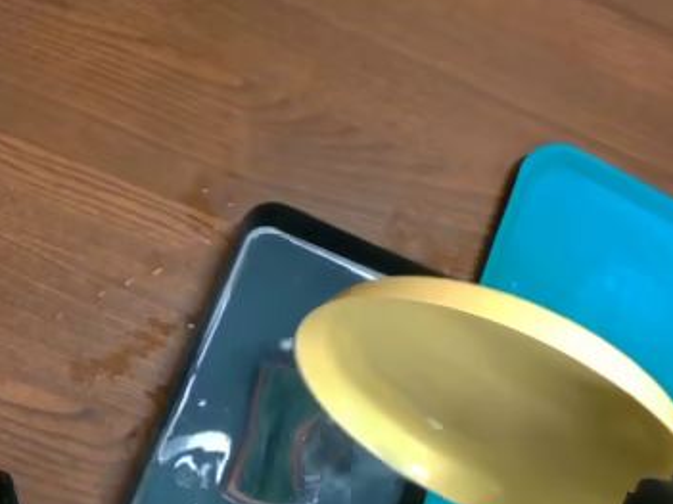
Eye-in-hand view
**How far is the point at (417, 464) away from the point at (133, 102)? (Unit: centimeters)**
34.2cm

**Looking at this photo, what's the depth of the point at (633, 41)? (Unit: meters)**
0.643m

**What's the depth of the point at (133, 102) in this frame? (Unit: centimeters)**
48.6cm

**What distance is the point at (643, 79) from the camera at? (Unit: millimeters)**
631mm

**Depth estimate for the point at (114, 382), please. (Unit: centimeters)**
42.0cm

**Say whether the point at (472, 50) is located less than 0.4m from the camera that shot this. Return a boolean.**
False

